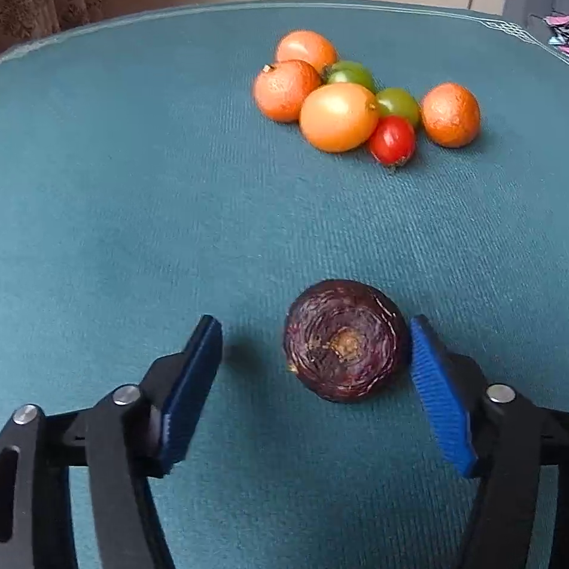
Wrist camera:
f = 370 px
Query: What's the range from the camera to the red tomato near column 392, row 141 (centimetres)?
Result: 18.3 cm
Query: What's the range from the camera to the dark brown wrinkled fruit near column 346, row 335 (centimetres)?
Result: 10.8 cm
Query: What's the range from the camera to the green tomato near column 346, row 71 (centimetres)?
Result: 20.1 cm
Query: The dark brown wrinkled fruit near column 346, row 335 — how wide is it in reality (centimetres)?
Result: 3.8 cm
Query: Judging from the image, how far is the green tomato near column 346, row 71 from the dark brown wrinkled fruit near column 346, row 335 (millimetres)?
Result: 155 mm
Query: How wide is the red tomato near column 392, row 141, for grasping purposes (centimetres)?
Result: 2.3 cm
